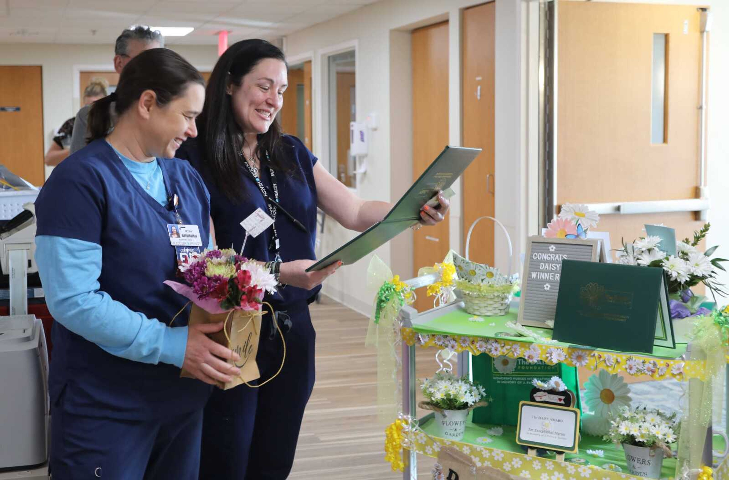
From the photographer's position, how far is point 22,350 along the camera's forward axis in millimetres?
2029

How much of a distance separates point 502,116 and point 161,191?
3202 millimetres

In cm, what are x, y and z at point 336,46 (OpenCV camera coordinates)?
(-26, -177, 703)

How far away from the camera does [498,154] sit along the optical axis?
182 inches

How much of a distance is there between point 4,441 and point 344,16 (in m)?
5.51

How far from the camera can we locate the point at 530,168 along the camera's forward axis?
4289 millimetres

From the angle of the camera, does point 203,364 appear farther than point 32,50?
No

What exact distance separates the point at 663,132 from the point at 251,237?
3243mm

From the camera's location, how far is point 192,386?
166 centimetres

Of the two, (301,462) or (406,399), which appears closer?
(406,399)

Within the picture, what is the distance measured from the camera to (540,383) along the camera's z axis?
7.37ft

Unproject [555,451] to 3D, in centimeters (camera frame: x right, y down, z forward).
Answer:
(54, 59, 217)

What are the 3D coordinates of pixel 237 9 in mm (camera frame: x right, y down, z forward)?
(-1086, -1968, 6574)

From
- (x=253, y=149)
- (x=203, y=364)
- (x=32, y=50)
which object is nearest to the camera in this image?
(x=203, y=364)

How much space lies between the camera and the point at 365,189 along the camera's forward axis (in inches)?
260

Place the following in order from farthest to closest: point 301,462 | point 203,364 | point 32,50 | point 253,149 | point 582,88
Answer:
point 32,50, point 582,88, point 301,462, point 253,149, point 203,364

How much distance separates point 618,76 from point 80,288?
11.8ft

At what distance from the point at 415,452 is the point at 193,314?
108 centimetres

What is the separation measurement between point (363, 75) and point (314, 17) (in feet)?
2.97

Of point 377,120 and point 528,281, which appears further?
point 377,120

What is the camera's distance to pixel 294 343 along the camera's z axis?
6.88 ft

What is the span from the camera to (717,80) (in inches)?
187

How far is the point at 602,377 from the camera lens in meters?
2.36
